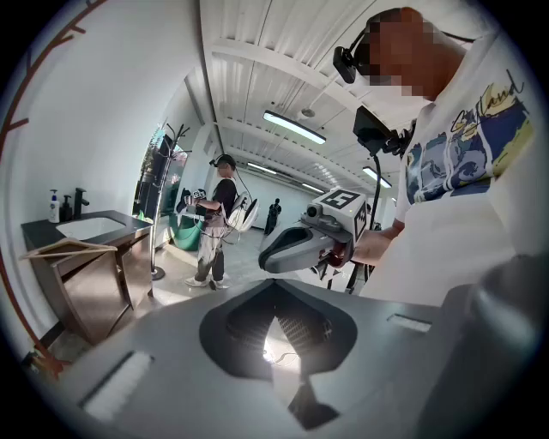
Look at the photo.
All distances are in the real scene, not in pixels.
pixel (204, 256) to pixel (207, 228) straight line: 1.0 feet
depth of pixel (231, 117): 7.5 feet
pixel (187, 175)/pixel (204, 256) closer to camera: pixel (204, 256)
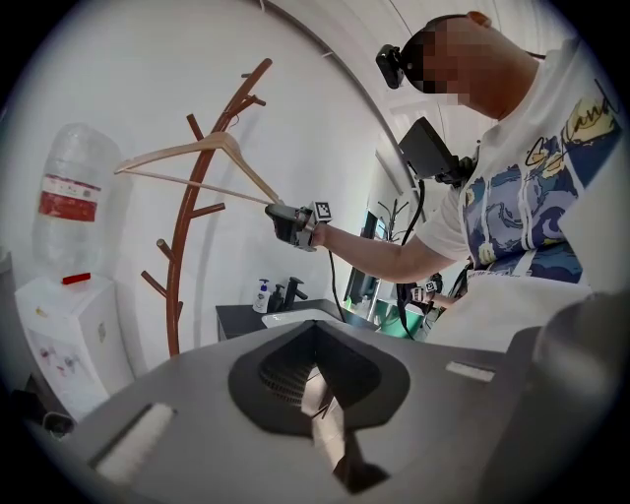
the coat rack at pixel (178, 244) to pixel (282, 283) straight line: 2.0 feet
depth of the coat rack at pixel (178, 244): 0.9 feet
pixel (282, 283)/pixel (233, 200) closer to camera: pixel (233, 200)
